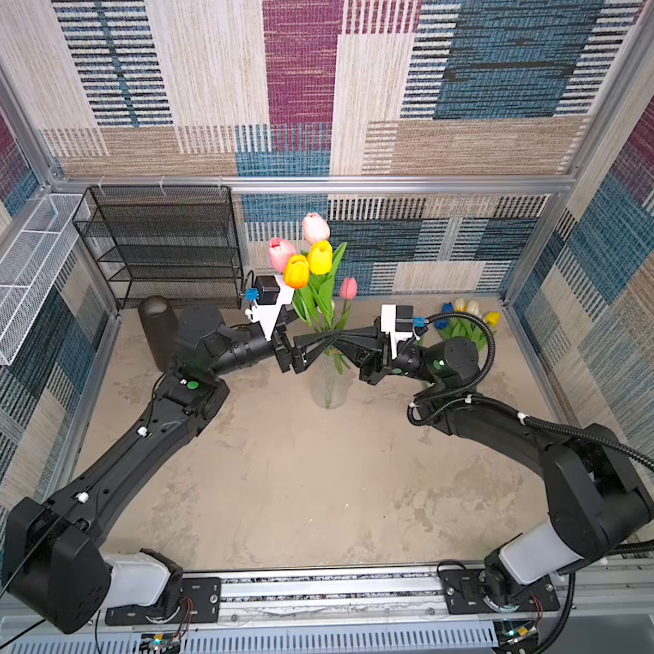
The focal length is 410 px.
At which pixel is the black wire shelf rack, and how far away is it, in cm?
(177, 244), 113.0 cm
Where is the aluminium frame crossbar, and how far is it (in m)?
(559, 184), 0.992 m
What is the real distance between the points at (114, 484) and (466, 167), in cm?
98.1
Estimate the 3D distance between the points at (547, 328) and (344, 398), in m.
0.592
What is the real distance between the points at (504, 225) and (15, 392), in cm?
122.8
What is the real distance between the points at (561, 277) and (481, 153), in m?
0.377
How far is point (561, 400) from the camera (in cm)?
106.1
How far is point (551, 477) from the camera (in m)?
0.476
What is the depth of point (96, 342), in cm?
117.5
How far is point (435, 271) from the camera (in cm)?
122.9
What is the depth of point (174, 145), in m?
0.909
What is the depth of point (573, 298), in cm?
100.8
